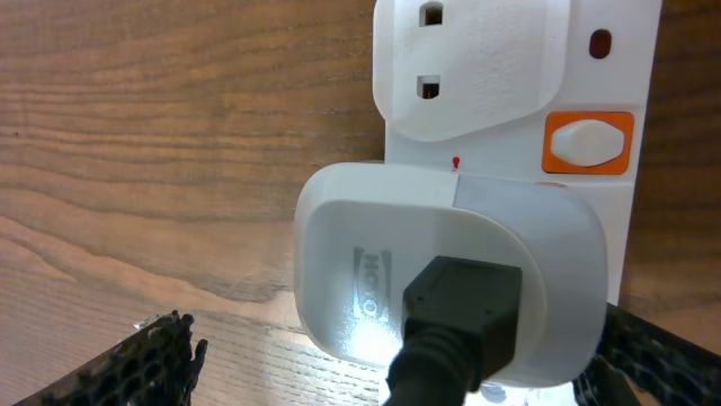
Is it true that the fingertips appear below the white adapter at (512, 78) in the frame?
Yes.
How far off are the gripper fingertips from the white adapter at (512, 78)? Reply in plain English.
7.5 cm.
